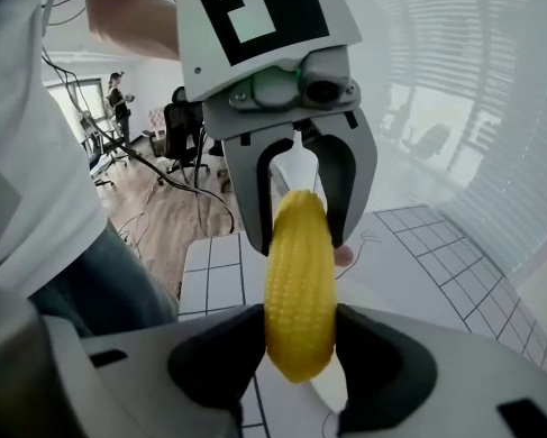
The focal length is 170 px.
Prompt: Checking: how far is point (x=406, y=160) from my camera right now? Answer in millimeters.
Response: Maybe 439 millimeters.

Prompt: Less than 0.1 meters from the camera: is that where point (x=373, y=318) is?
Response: Yes

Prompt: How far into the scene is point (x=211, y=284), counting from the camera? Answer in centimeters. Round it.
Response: Roughly 23 centimeters.

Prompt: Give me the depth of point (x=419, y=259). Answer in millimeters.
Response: Point (x=419, y=259) sits about 231 millimeters away.

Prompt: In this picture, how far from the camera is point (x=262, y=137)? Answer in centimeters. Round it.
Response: I'd say 10 centimeters.

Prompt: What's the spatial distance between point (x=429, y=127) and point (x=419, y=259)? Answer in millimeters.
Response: Around 403 millimeters.

